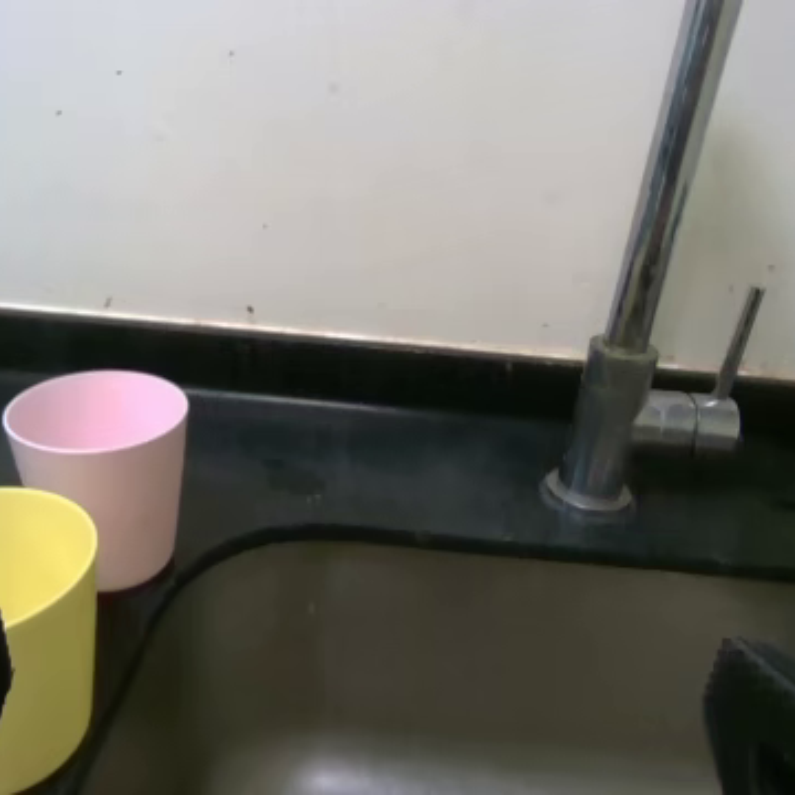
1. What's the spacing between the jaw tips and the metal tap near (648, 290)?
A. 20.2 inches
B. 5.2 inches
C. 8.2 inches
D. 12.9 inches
D.
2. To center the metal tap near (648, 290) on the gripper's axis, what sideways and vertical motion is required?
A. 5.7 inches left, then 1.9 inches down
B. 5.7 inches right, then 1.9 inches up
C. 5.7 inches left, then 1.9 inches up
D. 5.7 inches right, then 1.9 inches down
D.
